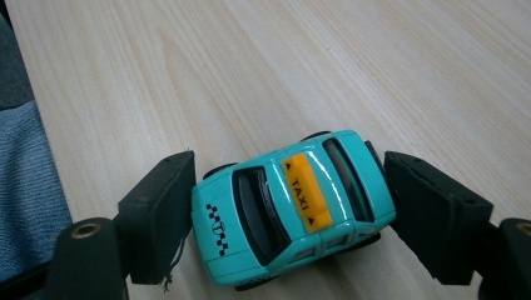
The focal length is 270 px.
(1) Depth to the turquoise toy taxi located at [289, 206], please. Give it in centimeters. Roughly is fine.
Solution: 7 centimeters
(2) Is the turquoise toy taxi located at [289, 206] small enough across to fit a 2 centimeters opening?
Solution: no
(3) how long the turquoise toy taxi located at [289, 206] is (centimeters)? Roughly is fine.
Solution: 5 centimeters
